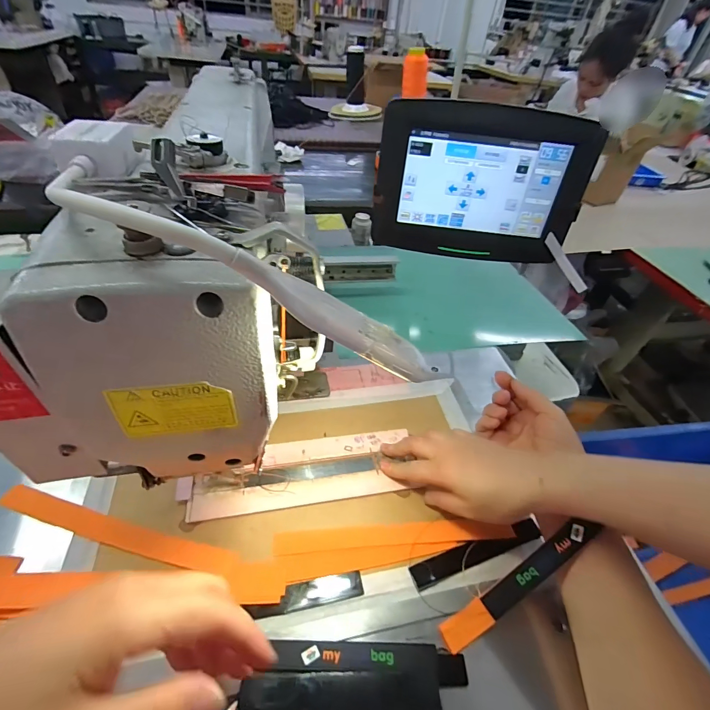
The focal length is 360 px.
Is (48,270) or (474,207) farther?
(474,207)

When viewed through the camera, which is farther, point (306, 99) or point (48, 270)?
point (306, 99)

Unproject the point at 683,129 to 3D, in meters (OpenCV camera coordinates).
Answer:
(1.453, -0.997, 1.594)

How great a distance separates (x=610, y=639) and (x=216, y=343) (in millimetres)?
341

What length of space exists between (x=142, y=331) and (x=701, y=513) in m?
0.46

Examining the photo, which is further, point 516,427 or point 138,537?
point 516,427

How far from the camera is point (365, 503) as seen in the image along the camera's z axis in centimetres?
35.9

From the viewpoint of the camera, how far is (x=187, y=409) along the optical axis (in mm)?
199

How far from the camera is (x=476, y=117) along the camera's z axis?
328 millimetres

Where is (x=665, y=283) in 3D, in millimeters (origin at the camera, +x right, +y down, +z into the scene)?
(814, -188, 944)

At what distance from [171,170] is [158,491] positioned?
0.945 ft

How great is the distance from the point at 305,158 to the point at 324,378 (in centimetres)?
107.5

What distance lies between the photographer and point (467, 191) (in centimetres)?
36.4

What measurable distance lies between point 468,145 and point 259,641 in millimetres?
410

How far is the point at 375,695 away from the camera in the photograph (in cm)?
25.1

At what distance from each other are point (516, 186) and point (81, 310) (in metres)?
0.38

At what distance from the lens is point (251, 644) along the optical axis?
17.9 centimetres

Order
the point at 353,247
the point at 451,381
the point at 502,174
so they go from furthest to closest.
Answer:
the point at 353,247, the point at 451,381, the point at 502,174

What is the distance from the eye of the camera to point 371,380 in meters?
0.47

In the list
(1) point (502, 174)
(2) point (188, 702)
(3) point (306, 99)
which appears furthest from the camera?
(3) point (306, 99)

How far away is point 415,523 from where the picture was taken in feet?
1.12

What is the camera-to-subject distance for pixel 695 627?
58.2 centimetres

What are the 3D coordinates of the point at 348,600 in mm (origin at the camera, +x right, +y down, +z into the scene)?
(-5, 203, 298)
